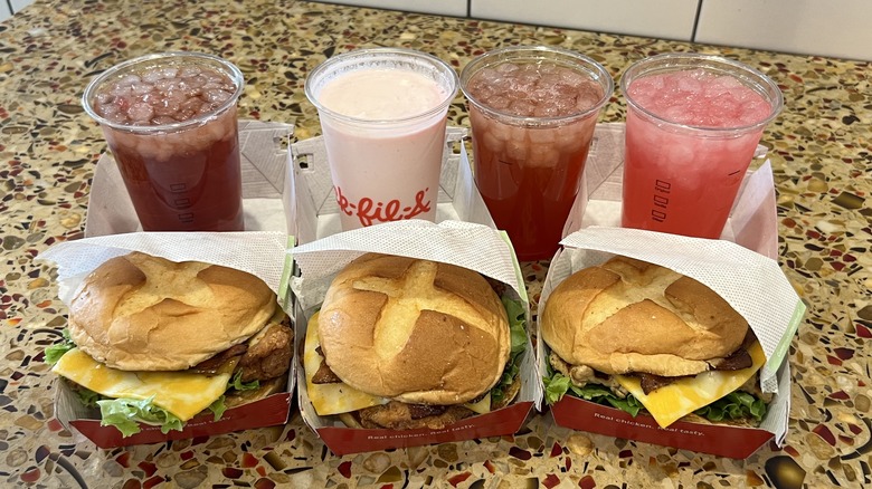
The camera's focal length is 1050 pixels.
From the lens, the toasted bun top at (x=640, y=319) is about 0.545 m away.
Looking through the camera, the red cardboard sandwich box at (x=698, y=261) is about 0.541 m away.
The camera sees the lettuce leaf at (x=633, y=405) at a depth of 0.539 m.
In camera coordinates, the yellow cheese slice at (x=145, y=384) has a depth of 0.540 m.
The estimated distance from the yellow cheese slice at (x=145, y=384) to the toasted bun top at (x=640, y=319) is 0.258 m.
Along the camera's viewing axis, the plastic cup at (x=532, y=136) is 0.604 m out.
